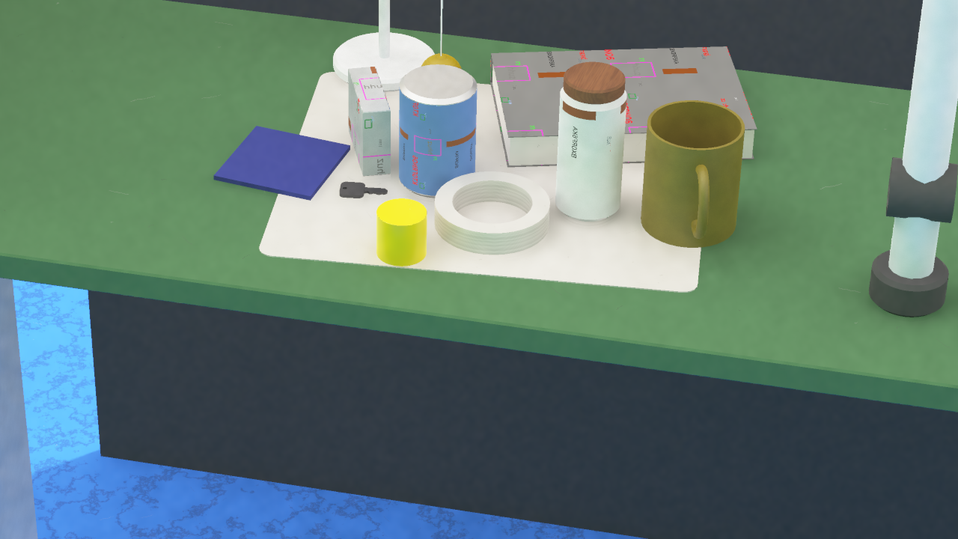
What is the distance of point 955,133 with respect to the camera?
101.10 inches

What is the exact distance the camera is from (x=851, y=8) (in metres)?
2.936

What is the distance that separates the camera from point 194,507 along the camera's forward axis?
11.365 feet

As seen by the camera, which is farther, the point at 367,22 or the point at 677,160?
the point at 367,22

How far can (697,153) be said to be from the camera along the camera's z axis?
2323mm

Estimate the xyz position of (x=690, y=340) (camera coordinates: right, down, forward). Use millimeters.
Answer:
(188, 63, 2258)

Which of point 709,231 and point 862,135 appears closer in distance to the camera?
point 709,231

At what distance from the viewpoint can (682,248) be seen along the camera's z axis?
238.0 centimetres

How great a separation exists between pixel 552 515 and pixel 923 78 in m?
1.379

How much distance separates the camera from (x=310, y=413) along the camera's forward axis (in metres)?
3.433

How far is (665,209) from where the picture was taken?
2.366 m

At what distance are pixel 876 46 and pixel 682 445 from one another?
649mm

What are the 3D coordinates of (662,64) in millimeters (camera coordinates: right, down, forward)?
(188, -211, 2600)

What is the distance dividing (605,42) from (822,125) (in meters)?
0.509

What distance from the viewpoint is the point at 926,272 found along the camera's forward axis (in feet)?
7.500

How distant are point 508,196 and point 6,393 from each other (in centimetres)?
90.5

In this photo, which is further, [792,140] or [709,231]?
[792,140]
